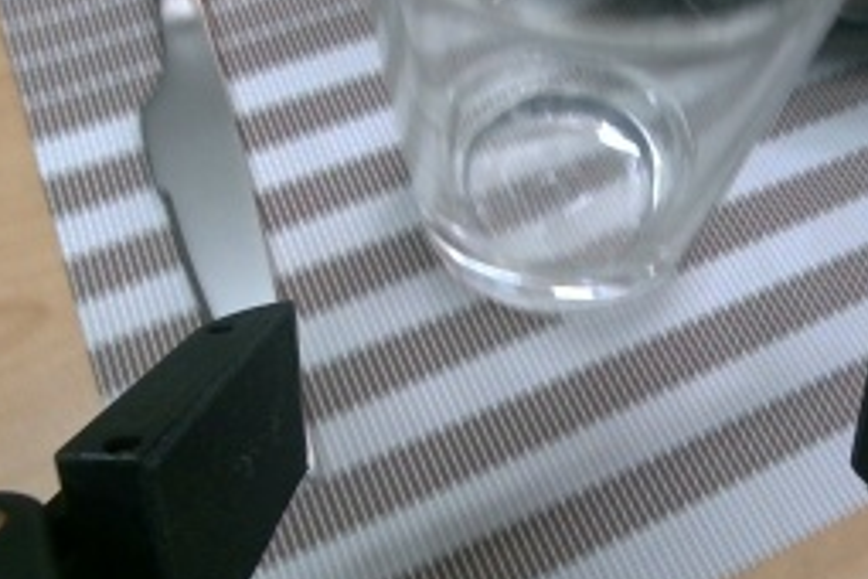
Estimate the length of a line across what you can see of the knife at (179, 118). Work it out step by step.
Actual span ≈ 2.1 cm
Edge pixels: (142, 129), (230, 105)
Span in the image = √((230 − 142)² + (129 − 105)²) = 91 px
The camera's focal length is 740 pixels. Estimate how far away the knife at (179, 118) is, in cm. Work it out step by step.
Distance = focal length × actual span / span in the image = 740 × 2.1 / 91 = 17.1 cm
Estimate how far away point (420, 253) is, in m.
0.163
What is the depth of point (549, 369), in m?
0.154
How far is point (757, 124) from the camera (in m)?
0.180
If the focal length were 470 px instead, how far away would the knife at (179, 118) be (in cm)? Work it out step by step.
Distance = focal length × actual span / span in the image = 470 × 2.1 / 91 = 10.8 cm
